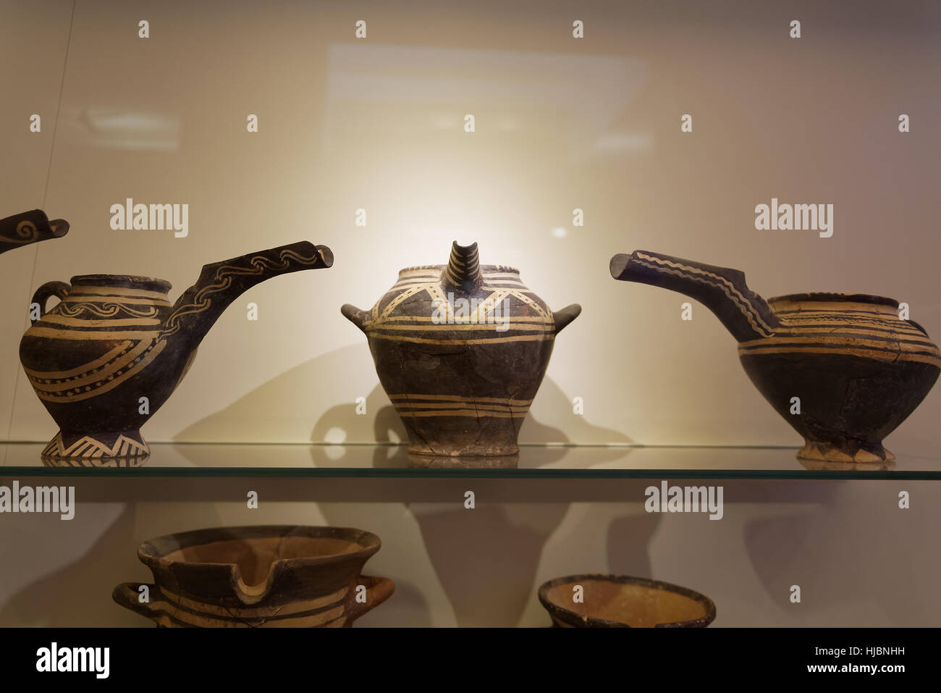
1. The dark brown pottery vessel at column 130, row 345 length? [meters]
close to 0.252 meters
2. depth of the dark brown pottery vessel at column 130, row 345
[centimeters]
Estimated at 71.6 centimeters.
